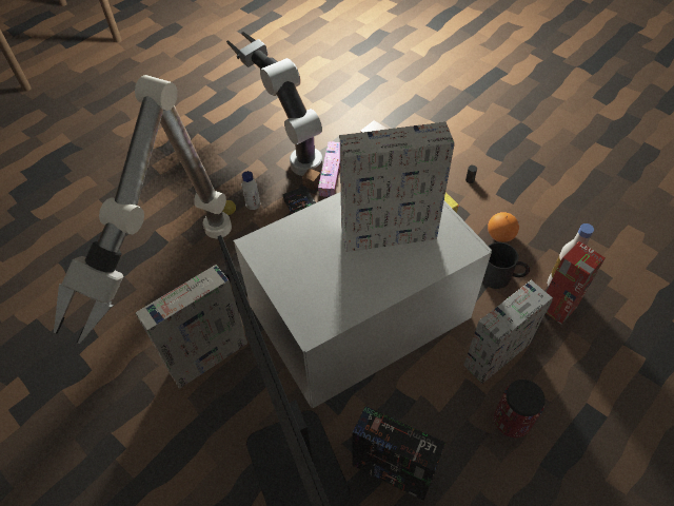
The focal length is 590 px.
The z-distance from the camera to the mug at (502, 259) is one hundred fifty-seven centimetres.
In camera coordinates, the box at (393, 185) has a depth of one hundred thirteen centimetres.
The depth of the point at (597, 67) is two hundred eight centimetres.
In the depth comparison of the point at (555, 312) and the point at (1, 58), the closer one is the point at (555, 312).
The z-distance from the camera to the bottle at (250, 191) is one hundred sixty-six centimetres.
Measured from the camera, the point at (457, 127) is one hundred ninety-one centimetres away.
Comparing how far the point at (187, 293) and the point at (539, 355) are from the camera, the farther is the point at (539, 355).
